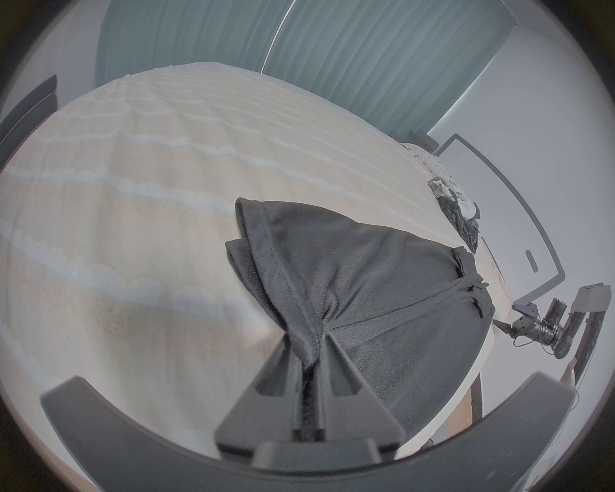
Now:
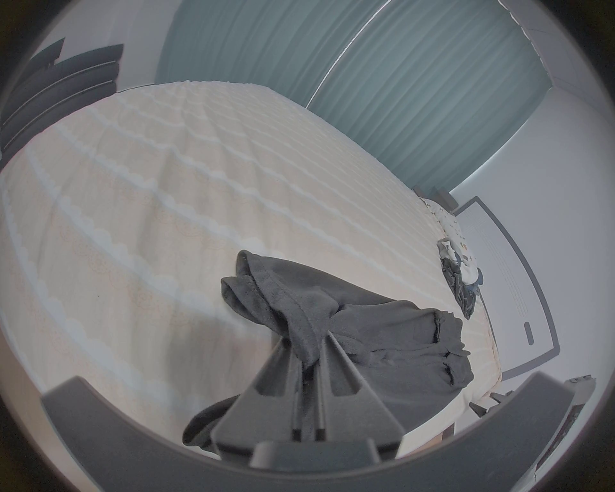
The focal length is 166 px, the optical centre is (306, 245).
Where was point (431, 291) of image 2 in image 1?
[440, 230]
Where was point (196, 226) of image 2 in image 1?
[167, 203]
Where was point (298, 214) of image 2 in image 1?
[290, 166]
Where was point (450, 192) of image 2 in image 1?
[427, 133]
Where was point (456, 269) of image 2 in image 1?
[455, 205]
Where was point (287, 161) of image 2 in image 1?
[258, 117]
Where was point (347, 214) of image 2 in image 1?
[340, 161]
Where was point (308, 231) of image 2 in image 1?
[307, 182]
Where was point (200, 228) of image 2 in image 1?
[172, 205]
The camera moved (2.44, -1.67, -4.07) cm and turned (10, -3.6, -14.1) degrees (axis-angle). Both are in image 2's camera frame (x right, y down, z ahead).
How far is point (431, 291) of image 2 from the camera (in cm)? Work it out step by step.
Match in image 1: (440, 230)
Lens distortion: too large to triangulate
Estimated depth ≈ 37.8 cm
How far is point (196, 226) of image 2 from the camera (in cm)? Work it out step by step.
Match in image 1: (167, 203)
Lens distortion: too large to triangulate
Estimated depth ≈ 15.1 cm
